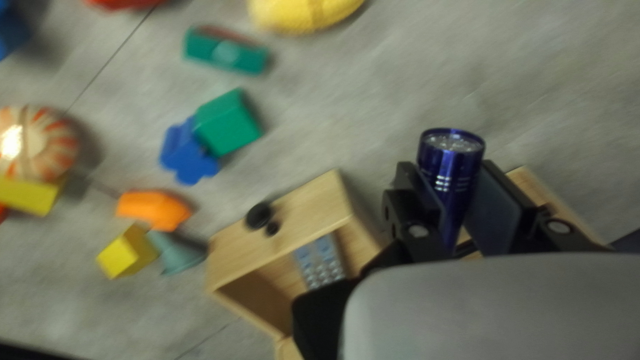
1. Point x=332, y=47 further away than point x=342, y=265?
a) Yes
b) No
b
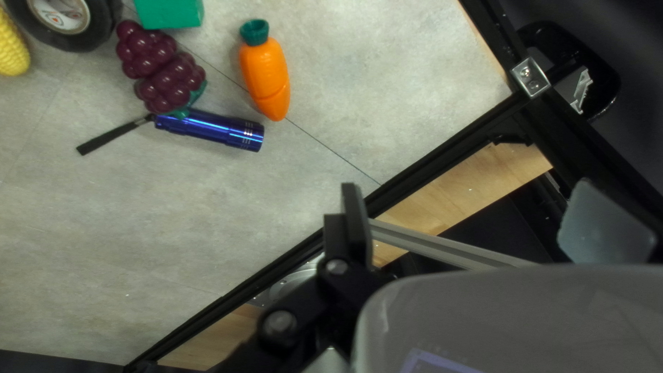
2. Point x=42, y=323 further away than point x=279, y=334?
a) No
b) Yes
b
